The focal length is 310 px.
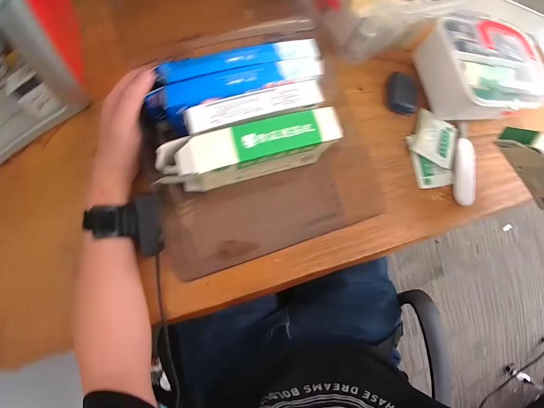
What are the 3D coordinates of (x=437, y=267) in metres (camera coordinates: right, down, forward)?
(0.712, 0.279, 1.203)

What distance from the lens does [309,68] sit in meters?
0.32

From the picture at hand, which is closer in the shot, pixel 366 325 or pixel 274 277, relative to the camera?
pixel 274 277

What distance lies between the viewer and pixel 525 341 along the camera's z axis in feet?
3.94

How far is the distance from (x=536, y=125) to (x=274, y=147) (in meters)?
0.63

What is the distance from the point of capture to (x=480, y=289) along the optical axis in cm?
122.3

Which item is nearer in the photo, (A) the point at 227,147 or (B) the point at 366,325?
(A) the point at 227,147

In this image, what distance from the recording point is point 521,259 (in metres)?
1.28

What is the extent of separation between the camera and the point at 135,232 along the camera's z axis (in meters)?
0.33

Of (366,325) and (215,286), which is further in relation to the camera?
(366,325)

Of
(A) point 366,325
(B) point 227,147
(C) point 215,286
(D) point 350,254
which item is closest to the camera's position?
(B) point 227,147

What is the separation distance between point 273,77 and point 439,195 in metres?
0.31

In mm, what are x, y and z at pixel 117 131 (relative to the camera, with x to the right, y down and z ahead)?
(-161, -73, 287)

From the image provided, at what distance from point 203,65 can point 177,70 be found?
1.08 inches

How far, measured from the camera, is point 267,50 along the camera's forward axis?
0.31m

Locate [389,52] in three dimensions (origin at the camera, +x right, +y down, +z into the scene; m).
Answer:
(0.187, -0.258, 0.453)

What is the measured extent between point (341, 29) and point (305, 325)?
473mm

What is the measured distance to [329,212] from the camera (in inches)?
15.87

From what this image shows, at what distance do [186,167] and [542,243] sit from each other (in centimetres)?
196.2

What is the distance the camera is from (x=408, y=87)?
17.41 inches

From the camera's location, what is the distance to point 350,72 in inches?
17.41

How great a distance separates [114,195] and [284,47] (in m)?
0.24

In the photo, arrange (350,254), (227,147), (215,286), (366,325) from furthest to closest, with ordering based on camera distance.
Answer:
(366,325) > (350,254) > (215,286) > (227,147)
